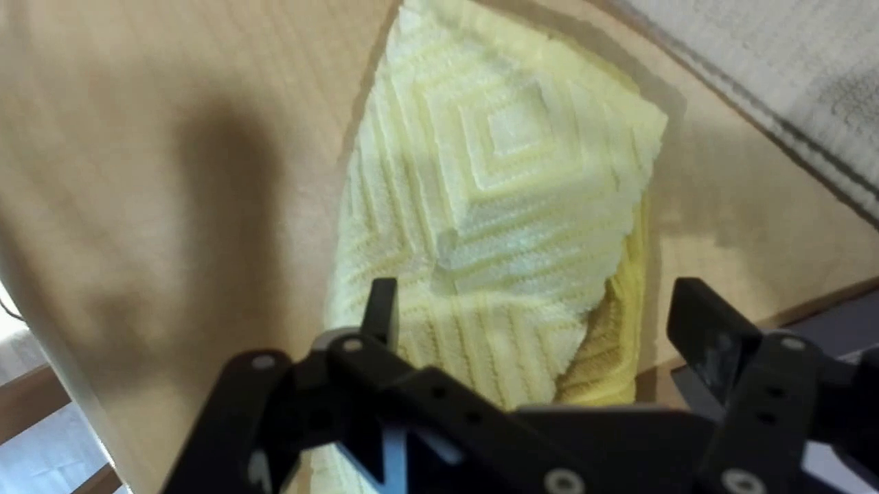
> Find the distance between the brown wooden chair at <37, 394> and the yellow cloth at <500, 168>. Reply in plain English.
As the crow flies, the brown wooden chair at <37, 394> to the yellow cloth at <500, 168> is 41.9 cm.
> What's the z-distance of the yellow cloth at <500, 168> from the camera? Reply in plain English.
The range from the camera to the yellow cloth at <500, 168> is 17.4 cm.
